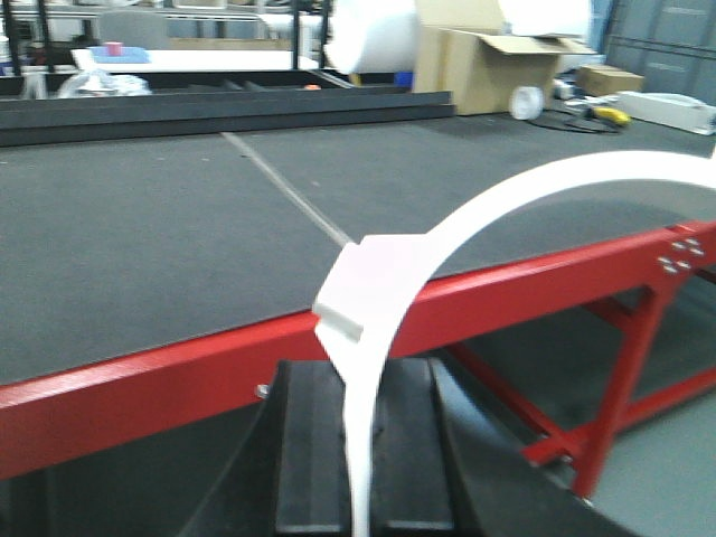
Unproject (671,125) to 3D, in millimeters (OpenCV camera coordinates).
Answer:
(1043, -415, 1859)

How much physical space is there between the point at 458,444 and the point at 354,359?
1.13 inches

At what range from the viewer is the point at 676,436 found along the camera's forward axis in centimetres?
164.6

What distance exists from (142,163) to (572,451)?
124.6 centimetres

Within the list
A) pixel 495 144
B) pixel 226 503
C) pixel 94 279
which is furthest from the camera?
pixel 495 144

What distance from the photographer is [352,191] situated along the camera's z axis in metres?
1.134

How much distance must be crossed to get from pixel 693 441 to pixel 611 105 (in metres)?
1.151

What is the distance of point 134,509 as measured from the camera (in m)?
1.303

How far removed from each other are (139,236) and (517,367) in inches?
55.45

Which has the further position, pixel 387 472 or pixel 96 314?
pixel 96 314

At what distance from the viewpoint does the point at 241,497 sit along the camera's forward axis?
0.078m

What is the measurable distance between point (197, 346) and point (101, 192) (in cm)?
55.0

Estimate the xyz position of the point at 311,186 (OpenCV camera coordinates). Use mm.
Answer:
(-93, -133, 1145)

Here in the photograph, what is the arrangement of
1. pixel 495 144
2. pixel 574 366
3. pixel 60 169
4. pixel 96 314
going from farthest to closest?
pixel 574 366
pixel 495 144
pixel 60 169
pixel 96 314

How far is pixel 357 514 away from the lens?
0.262 feet

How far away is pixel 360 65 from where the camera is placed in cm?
194.2

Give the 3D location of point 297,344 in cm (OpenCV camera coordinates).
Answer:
(-7.3, 11.4, 68.1)

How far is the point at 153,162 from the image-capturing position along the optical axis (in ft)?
4.020

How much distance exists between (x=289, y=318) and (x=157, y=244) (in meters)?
0.296

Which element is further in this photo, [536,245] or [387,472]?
[536,245]

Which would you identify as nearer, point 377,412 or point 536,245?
point 377,412

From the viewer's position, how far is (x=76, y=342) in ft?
2.099

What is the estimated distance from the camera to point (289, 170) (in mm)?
1234
